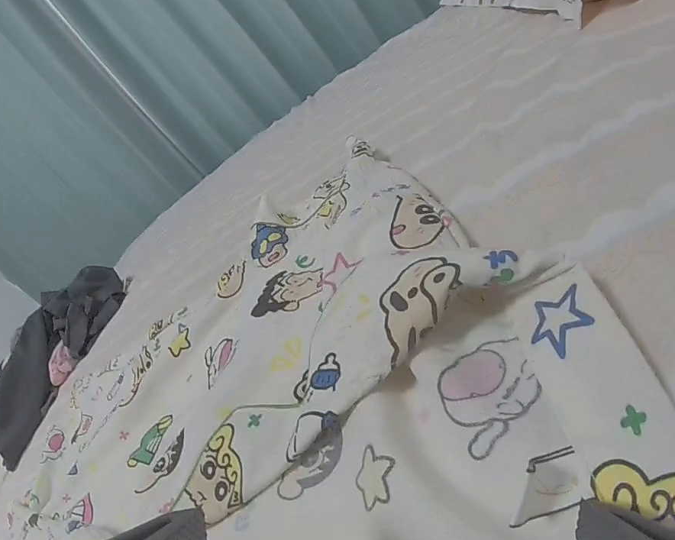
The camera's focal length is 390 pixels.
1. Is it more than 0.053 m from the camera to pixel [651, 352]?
yep
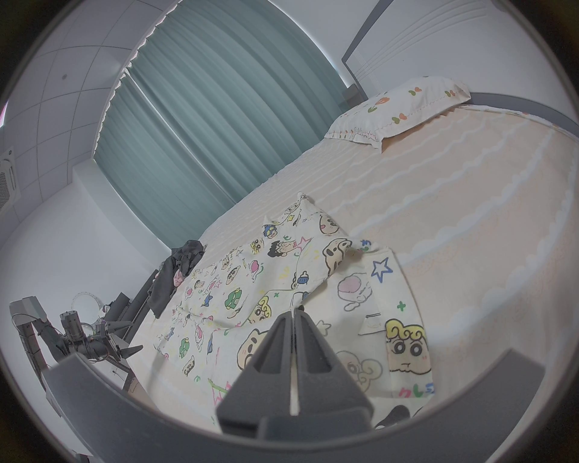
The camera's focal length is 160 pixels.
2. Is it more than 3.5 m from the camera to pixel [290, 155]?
nope
